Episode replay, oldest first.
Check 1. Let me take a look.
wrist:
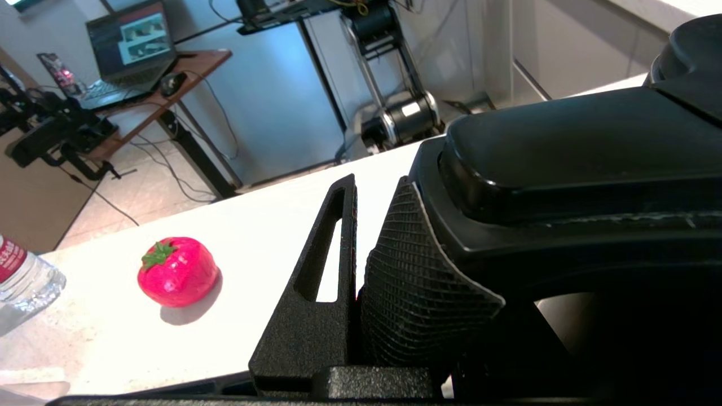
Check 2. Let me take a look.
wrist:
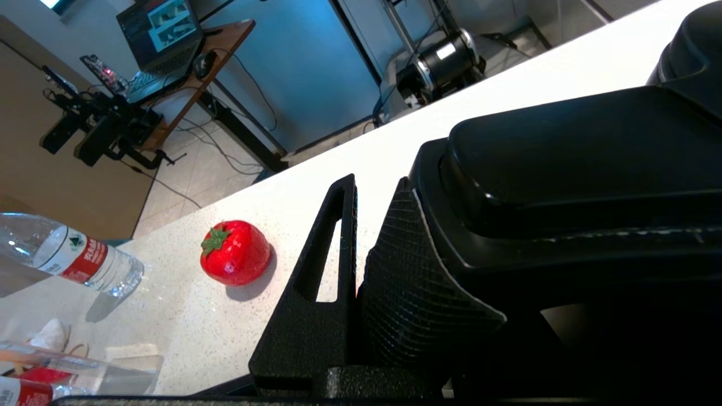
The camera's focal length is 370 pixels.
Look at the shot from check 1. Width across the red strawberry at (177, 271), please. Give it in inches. about 3.2 in
